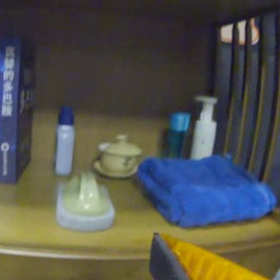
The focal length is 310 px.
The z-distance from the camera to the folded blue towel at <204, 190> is 411 mm.
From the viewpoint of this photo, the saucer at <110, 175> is 568 mm away.
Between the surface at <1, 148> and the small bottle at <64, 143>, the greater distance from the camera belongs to the small bottle at <64, 143>.
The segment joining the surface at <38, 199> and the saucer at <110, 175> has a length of 169 mm.
